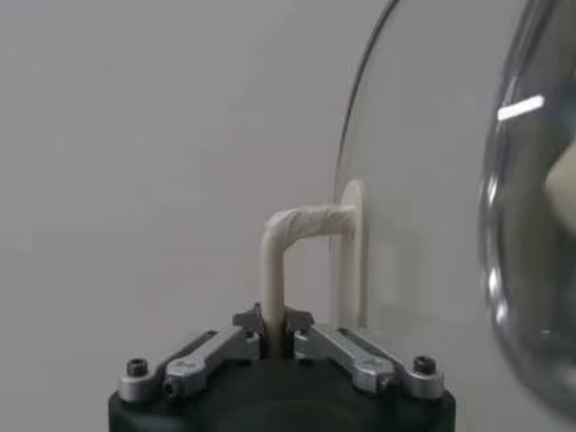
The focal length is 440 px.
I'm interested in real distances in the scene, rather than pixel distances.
pixel (x=77, y=329) to pixel (x=29, y=346) straight line	0.058 metres.
measured depth of pixel (x=214, y=24)	0.547 metres.
pixel (x=312, y=0) distance from lens	0.566 metres.
